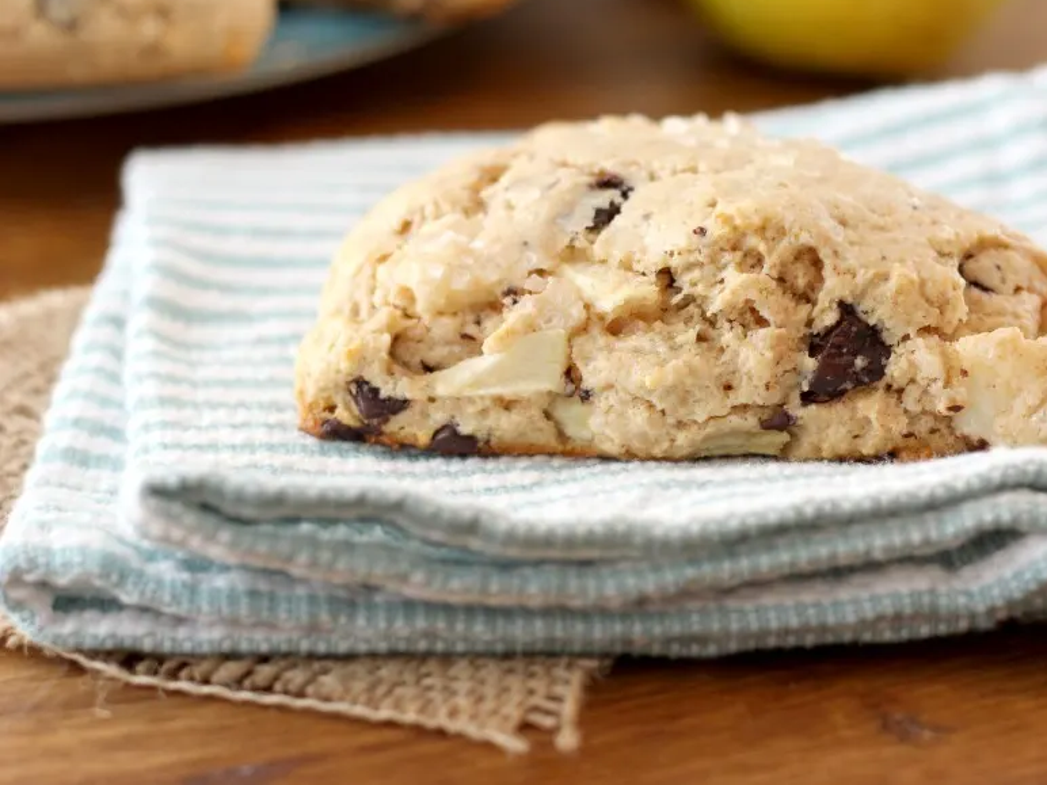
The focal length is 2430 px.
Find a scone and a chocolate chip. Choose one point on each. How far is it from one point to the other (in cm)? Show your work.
Scone: pixel (699, 312), depth ~ 30.5 cm
Chocolate chip: pixel (845, 358), depth ~ 30.2 cm
Gap across the image ~ 1.9 cm
Depth gap = 30.5 - 30.2 = 0.3 cm
Total distance = sqrt(gap across the image**2 + depth gap**2) = sqrt(1.9**2 + 0.3**2) = 1.9 cm
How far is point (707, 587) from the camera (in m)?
0.281
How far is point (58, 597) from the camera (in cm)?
29.0
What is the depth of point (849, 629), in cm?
28.6
